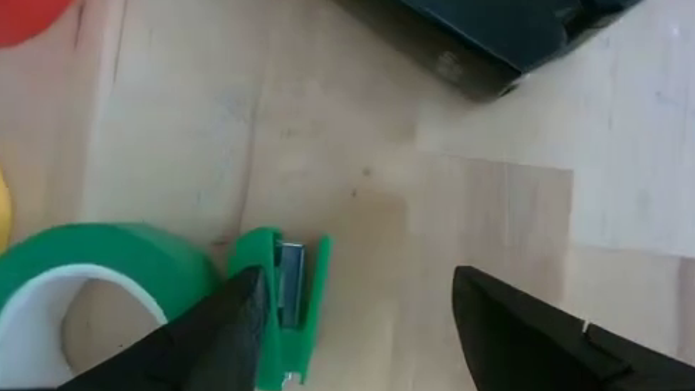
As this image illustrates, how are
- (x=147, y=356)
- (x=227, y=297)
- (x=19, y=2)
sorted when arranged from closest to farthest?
(x=147, y=356)
(x=227, y=297)
(x=19, y=2)

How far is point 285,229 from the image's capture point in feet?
0.393

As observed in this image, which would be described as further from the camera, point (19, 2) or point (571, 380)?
point (19, 2)

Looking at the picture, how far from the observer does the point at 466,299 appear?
9.8cm

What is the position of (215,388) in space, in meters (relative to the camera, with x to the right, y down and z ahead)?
(-0.020, 0.029, 0.068)

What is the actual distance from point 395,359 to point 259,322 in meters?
0.042

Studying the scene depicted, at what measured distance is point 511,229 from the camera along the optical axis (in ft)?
0.399

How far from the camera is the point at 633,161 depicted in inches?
4.87

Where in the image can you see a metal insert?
(285, 295)

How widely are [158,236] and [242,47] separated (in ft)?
0.175

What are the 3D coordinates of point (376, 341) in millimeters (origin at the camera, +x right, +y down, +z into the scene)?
(7, 38, 119)

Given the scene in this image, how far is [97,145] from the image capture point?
0.391ft

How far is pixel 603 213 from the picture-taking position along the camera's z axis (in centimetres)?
12.3

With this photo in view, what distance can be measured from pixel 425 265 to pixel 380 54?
2.21 inches

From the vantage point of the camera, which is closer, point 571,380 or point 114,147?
point 571,380

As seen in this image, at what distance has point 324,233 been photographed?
0.394ft

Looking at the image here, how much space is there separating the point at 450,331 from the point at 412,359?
0.012 m

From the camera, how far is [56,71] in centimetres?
12.0
